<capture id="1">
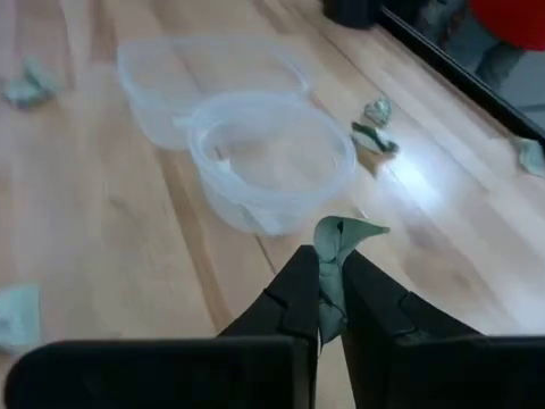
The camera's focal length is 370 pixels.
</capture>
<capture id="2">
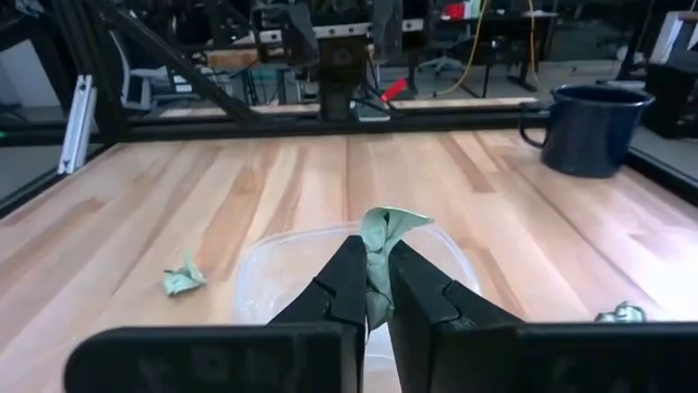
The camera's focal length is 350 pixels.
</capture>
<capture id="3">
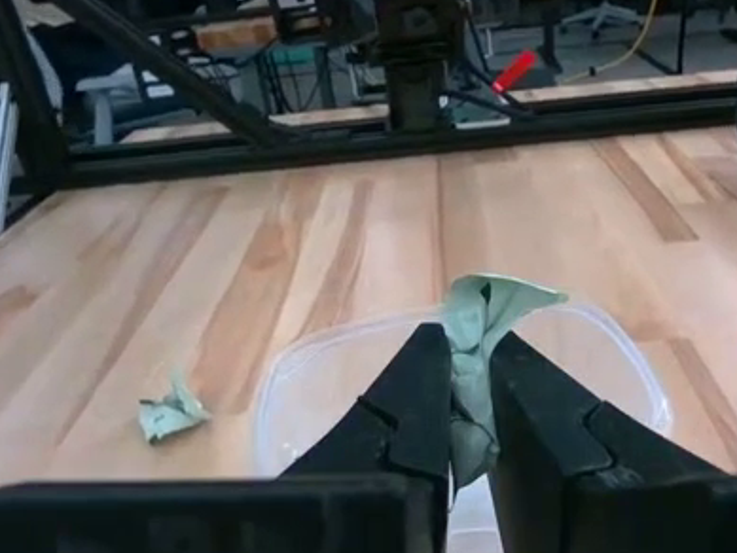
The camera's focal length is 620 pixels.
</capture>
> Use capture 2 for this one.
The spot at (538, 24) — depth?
Approximately 338.1 cm.
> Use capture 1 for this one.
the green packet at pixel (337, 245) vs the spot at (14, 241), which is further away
The spot at (14, 241) is further.
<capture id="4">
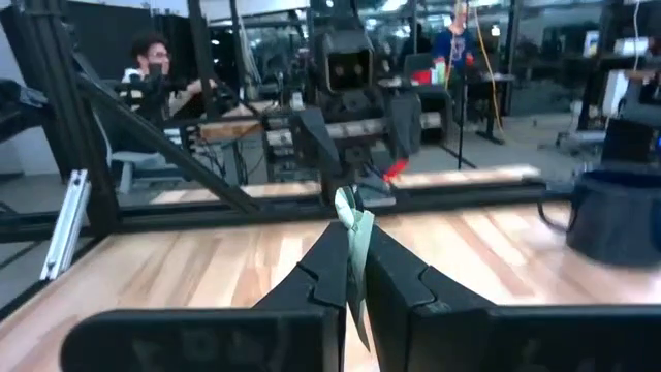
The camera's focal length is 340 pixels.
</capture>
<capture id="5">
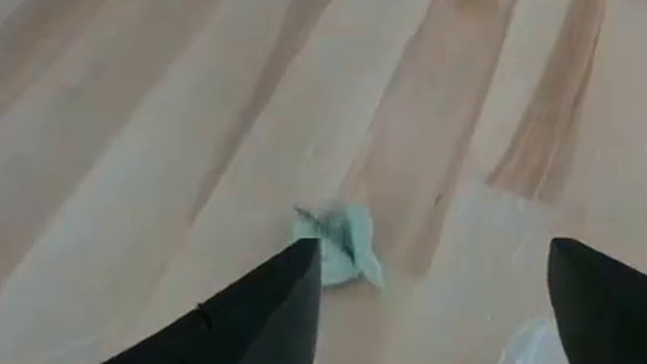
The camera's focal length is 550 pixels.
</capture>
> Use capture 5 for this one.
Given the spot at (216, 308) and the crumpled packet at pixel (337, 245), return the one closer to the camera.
the spot at (216, 308)
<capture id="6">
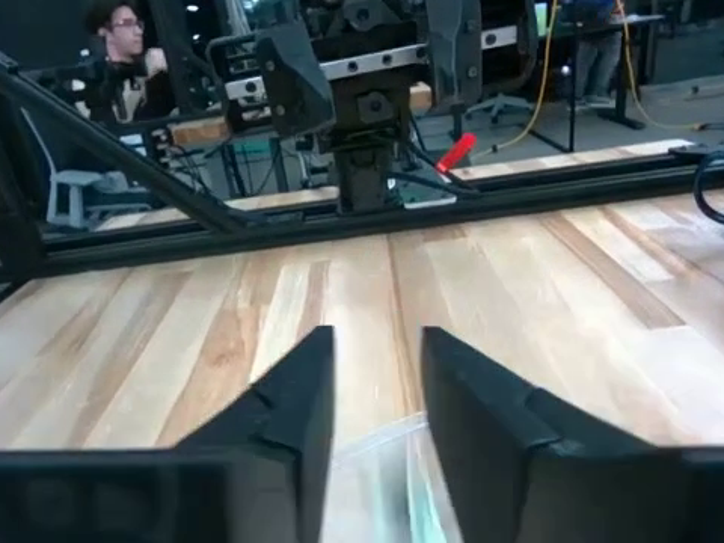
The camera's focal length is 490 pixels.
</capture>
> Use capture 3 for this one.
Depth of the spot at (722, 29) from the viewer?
It's about 326.5 cm away.
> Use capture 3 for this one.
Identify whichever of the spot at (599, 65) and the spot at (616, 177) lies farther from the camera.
It's the spot at (599, 65).
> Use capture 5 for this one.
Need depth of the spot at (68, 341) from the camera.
The spot at (68, 341) sits about 19.0 cm away.
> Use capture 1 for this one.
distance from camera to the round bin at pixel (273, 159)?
30.4 cm or so.
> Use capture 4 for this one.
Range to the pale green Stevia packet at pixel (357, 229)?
That's 10.1 cm.
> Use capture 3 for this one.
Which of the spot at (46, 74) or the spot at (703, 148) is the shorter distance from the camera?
That would be the spot at (703, 148).
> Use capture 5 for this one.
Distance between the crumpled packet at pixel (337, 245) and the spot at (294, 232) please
Approximately 1.9 cm.
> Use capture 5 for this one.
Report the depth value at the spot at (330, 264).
19.5 cm or so.
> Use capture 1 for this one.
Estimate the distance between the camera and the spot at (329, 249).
Its depth is about 10.0 cm.
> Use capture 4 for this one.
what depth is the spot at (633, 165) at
Looks like 38.7 cm.
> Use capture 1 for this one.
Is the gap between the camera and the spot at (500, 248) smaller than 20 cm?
no
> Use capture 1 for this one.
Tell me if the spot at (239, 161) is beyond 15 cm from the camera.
yes
